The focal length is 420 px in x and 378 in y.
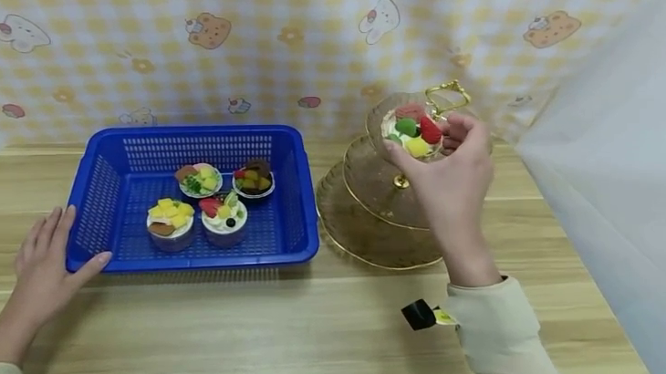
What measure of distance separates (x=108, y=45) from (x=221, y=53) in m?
0.163

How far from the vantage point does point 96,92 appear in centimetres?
62.6

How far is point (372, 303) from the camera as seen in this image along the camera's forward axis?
676 millimetres

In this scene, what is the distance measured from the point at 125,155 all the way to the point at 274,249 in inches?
12.10

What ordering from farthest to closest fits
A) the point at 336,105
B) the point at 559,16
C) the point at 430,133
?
the point at 336,105, the point at 559,16, the point at 430,133

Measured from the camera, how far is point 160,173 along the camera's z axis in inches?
28.56

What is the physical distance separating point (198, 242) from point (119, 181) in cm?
18.4

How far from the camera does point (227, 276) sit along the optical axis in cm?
64.4

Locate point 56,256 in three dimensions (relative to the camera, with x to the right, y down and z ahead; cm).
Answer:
(-34.4, 9.9, 50.2)

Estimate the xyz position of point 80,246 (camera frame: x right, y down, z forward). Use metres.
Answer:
(-0.345, 0.092, 0.554)

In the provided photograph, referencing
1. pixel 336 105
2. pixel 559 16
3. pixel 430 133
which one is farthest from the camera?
pixel 336 105

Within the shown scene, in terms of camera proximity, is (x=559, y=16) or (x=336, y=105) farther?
(x=336, y=105)

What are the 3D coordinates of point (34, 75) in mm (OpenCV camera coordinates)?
(-456, -185, 573)

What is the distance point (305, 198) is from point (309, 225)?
0.157 feet

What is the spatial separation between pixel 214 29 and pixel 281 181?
30.7 cm

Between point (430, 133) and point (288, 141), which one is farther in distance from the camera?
point (288, 141)

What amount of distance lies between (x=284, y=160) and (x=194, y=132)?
0.161 meters

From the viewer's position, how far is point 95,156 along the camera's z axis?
612 mm

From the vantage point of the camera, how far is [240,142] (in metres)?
0.721

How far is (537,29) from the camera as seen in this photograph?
63.3 centimetres

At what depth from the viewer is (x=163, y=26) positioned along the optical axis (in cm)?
53.1

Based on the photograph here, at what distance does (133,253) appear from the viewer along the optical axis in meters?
0.635
